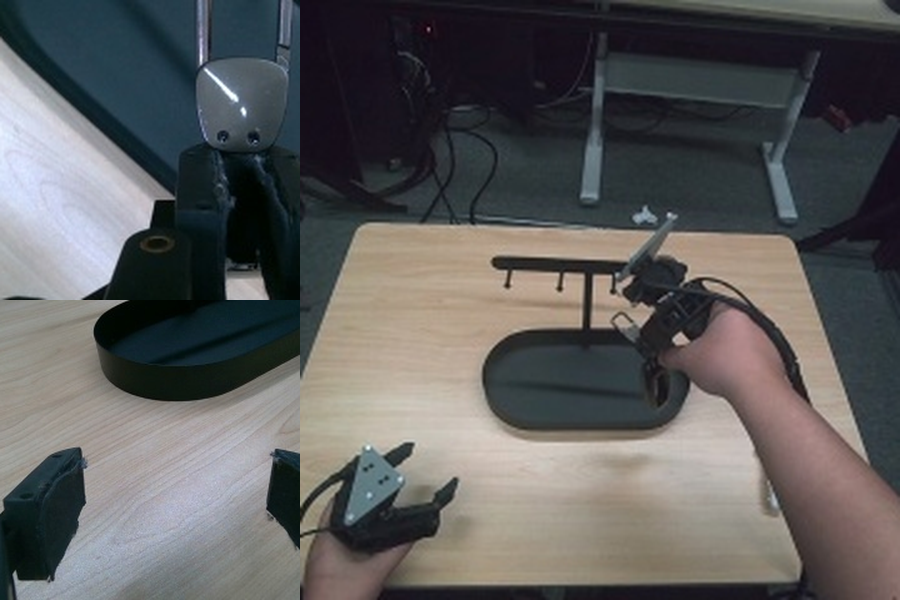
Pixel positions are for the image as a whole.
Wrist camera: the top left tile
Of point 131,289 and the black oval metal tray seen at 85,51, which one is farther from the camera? black oval metal tray seen at 85,51
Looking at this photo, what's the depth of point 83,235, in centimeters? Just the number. 28
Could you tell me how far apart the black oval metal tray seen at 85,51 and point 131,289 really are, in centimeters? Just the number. 23
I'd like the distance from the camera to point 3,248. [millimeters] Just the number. 285
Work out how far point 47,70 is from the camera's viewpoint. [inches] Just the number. 11
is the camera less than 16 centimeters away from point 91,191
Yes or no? no
